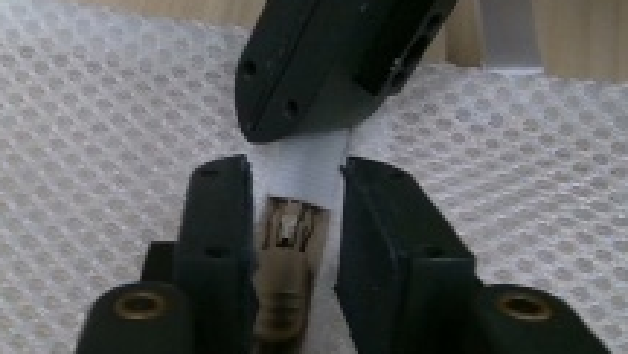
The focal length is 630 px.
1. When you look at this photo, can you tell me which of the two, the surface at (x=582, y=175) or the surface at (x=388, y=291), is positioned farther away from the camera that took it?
the surface at (x=582, y=175)
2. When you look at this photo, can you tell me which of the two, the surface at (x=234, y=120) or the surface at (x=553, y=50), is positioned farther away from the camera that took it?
the surface at (x=553, y=50)
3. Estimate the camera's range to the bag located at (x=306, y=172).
4.4 inches
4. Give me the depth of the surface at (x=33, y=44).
4.9 inches
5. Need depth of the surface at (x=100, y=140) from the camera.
4.7 inches
